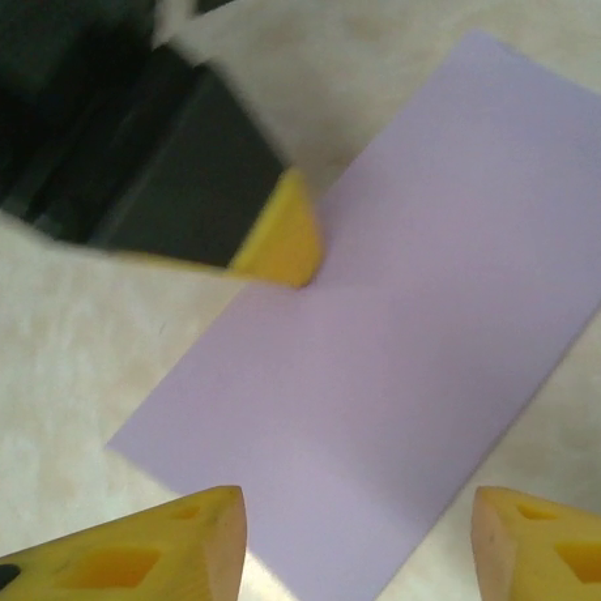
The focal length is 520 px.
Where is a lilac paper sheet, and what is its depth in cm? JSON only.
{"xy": [349, 397], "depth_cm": 18.2}
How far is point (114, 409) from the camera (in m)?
0.209
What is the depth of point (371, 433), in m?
0.177
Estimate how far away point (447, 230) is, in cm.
19.1
